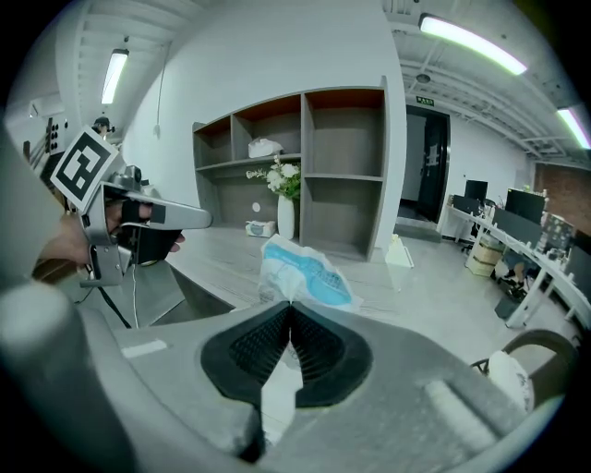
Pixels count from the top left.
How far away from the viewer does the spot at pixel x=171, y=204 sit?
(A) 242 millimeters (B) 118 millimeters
(B) 118 millimeters

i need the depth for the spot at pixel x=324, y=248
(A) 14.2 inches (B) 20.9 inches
(B) 20.9 inches

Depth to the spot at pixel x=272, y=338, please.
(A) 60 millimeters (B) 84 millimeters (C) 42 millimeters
(B) 84 millimeters

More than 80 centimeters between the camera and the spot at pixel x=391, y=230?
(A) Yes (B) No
(B) No

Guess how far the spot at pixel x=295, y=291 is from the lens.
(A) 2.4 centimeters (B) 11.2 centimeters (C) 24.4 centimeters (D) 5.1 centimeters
(B) 11.2 centimeters

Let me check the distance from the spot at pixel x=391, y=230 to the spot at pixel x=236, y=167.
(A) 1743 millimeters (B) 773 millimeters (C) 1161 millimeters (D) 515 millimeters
(B) 773 millimeters

